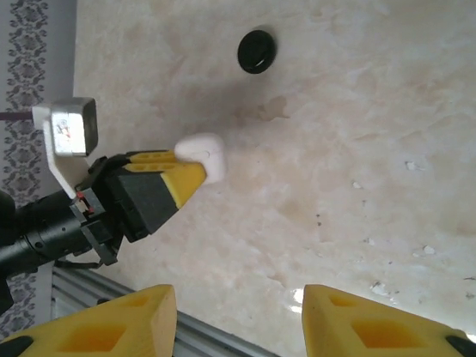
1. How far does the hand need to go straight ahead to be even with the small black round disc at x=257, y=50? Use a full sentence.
The approach-axis offset between the TCP and the small black round disc at x=257, y=50 is 33 cm.
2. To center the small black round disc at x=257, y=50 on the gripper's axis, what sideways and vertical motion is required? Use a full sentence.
To line the gripper up with the small black round disc at x=257, y=50 in its own frame, it should move 2 cm to the right and 3 cm up.
